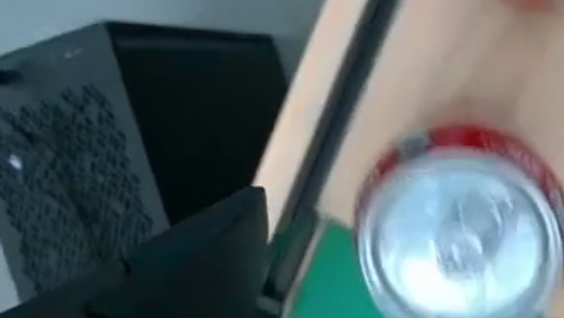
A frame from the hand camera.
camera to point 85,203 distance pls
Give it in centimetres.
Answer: roughly 73.1 cm
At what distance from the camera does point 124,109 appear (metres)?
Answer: roughly 0.692 m
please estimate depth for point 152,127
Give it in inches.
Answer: roughly 27.9 in
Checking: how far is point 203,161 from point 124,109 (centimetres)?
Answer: roughly 13.5 cm
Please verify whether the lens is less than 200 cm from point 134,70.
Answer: yes
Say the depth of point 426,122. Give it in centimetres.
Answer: roughly 25.7 cm
